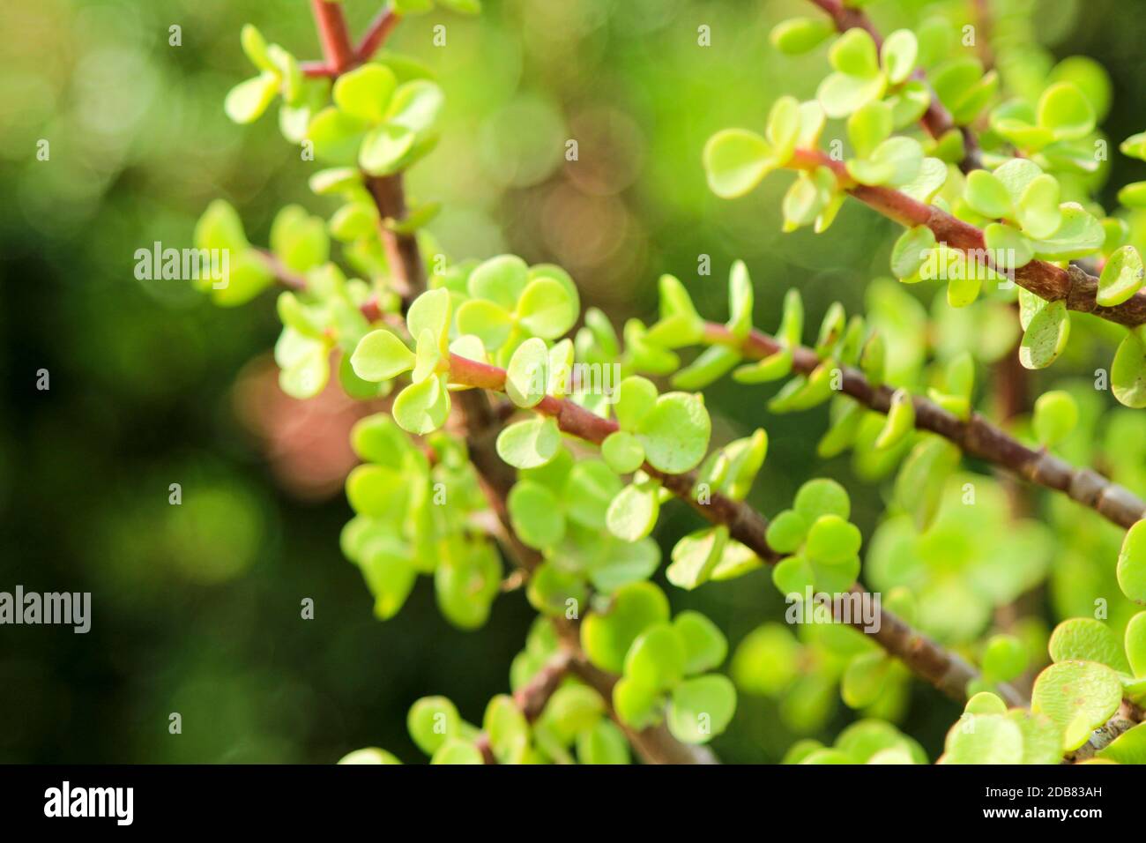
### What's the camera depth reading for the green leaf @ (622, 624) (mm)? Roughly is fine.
263mm

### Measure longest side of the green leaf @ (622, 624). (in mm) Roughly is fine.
17mm

